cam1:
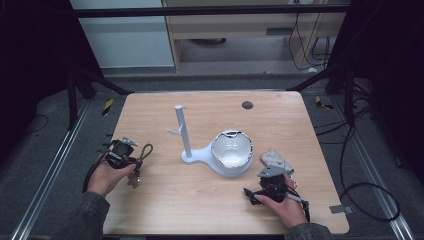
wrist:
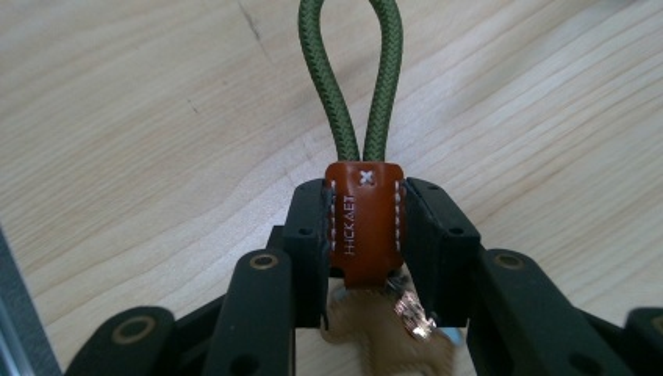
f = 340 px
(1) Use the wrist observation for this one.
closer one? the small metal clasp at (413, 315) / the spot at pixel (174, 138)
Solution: the small metal clasp at (413, 315)
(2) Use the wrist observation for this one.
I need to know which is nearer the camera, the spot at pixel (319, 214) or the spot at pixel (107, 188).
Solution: The spot at pixel (319, 214) is closest.
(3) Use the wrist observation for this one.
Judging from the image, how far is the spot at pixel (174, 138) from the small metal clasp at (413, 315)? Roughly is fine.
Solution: The distance is about 5 inches.
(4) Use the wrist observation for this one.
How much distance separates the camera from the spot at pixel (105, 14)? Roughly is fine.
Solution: Around 7 inches.
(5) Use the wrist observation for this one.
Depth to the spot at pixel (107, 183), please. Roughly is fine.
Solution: It's about 6 inches away.
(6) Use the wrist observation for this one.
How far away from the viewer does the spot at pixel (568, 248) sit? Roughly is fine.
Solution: The spot at pixel (568, 248) sits about 5 inches away.
